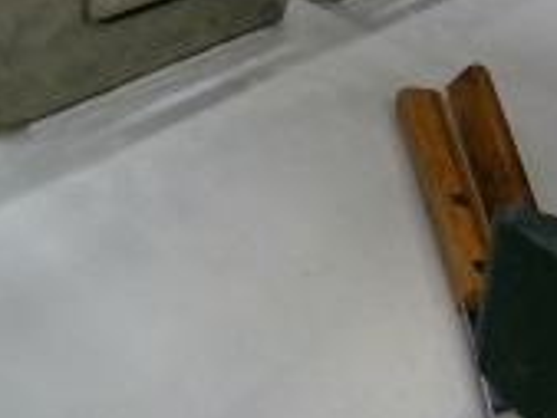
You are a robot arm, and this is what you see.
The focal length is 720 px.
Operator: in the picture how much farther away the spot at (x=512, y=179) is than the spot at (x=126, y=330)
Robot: By about 62 millimeters.
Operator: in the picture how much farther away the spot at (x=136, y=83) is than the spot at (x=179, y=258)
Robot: By about 54 millimeters.
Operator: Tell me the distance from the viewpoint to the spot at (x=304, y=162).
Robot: Roughly 245 millimeters from the viewpoint.
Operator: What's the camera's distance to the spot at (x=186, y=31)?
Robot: Approximately 259 millimeters.
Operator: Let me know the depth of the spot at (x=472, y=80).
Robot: About 277 millimeters from the camera.
